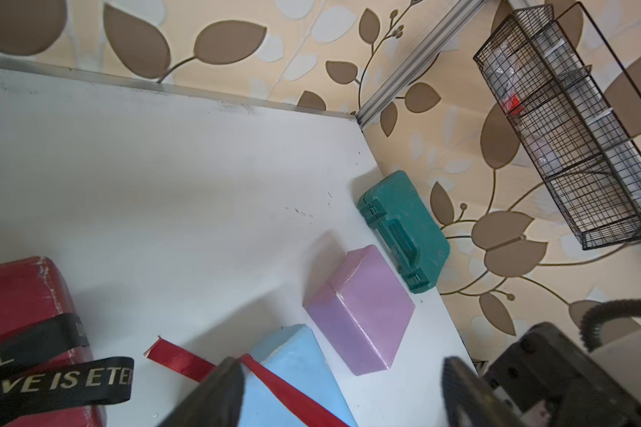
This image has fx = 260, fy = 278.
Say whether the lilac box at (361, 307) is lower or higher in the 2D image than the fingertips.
Higher.

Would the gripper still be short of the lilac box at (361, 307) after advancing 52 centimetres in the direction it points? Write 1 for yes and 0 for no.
0

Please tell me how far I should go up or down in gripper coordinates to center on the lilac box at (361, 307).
17.7 centimetres down.

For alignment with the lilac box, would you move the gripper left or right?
Right.

